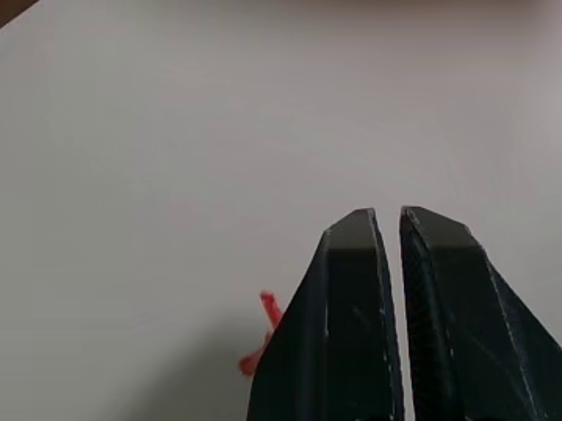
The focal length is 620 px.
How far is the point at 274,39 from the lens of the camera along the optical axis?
0.199 m

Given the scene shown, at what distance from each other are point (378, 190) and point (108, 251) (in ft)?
0.219

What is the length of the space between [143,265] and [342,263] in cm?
6.8

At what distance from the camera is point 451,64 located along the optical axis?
0.652ft

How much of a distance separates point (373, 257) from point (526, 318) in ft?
0.067

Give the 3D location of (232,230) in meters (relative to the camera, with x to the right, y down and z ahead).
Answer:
(-0.011, 0.005, 0.144)

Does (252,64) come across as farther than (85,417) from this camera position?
Yes

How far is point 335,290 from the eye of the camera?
0.075 m

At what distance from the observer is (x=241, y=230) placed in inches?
5.69

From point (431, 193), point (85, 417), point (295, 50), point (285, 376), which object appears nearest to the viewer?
point (285, 376)

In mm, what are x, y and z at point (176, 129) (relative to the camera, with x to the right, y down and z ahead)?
(-28, -22, 167)

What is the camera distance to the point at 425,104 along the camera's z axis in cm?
18.3

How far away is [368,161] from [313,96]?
3.0cm

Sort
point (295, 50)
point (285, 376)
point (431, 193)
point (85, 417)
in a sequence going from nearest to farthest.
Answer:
1. point (285, 376)
2. point (85, 417)
3. point (431, 193)
4. point (295, 50)

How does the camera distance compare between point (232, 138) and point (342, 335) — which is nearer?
point (342, 335)

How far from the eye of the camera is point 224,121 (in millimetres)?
171

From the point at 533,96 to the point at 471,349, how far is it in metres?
0.149

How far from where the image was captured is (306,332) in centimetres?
7.2

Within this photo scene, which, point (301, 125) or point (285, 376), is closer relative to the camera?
point (285, 376)

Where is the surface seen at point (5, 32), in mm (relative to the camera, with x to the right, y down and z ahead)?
(-83, -54, 190)

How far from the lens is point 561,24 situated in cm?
22.4

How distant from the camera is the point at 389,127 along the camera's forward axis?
17.4 cm
